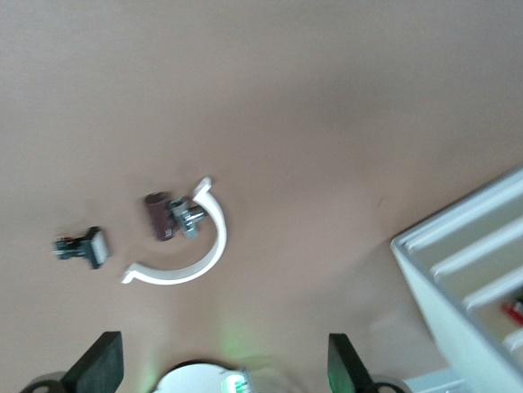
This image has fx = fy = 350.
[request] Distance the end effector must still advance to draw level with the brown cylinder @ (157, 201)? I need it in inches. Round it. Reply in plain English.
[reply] The brown cylinder @ (157, 201) lies ahead of the gripper tips, along the gripper axis, by 12 in.
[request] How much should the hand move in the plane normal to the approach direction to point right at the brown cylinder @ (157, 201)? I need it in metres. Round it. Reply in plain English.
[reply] The in-plane displacement from the gripper axis to the brown cylinder @ (157, 201) amounts to 0.11 m to the left and 0.06 m up.
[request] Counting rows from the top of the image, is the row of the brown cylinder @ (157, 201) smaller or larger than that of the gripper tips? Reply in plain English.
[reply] The row number is smaller for the brown cylinder @ (157, 201).
